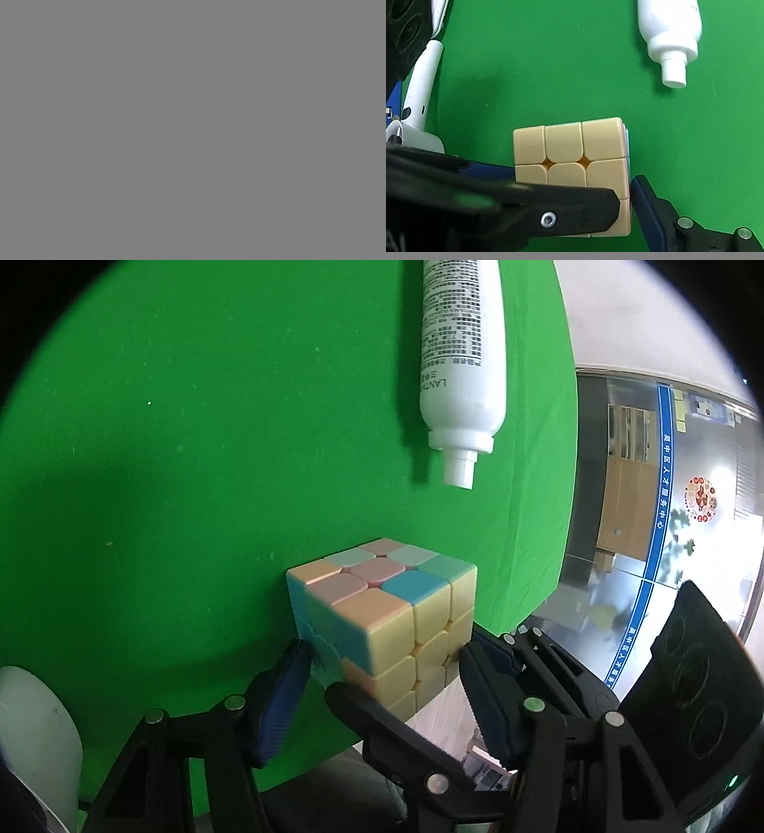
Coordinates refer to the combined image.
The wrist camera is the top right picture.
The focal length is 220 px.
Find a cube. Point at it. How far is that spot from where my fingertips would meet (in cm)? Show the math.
Where the fingertips would meet: pixel (577, 183), depth ≈ 12.9 cm
Cube: pixel (574, 157), depth ≈ 11.2 cm
Ahead = object depth − fingertip depth = 11.2 − 12.9 = -1.7 cm
Right of the fingertips ≈ -0.2 cm
Down from the fingertips ≈ -1.9 cm
Straight-line distance = √(ahead² + right² + down²) = √((-1.7)² + (-0.2)² + (-1.9)²) = 2.6 cm
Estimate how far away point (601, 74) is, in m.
0.153
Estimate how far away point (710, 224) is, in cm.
11.5
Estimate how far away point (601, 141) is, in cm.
10.8
